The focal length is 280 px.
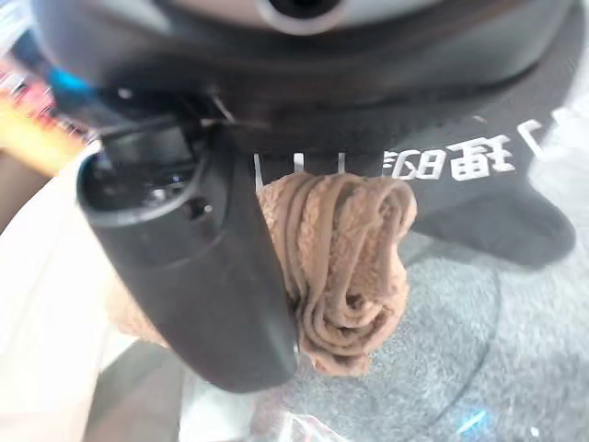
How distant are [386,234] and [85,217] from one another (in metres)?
0.067

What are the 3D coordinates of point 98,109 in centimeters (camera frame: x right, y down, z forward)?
(-3.5, -2.2, 5.1)

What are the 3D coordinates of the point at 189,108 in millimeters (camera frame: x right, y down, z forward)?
(-20, -24, 55)

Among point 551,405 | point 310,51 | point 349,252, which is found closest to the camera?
point 310,51

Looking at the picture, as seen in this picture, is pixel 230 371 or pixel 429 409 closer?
pixel 230 371

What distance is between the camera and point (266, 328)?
0.075 meters

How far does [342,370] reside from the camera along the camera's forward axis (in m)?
0.092

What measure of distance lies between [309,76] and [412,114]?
2.4 centimetres

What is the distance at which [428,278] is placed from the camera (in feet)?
1.524

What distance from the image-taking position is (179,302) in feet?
0.210

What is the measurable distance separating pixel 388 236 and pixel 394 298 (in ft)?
0.075

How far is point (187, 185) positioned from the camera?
54 mm

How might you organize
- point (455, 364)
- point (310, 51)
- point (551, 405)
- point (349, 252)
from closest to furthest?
point (310, 51) → point (349, 252) → point (551, 405) → point (455, 364)

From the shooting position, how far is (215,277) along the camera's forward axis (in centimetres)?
6.2

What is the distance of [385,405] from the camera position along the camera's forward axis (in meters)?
0.414

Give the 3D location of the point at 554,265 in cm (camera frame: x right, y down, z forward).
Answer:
(36.0, 4.8, 38.1)

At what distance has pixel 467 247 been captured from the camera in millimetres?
454

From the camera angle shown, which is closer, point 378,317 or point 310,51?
point 310,51

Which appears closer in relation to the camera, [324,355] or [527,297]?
[324,355]

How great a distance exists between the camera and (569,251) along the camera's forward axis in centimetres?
37.9

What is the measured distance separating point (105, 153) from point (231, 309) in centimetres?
4.3

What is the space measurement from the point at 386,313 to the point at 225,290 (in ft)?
0.169
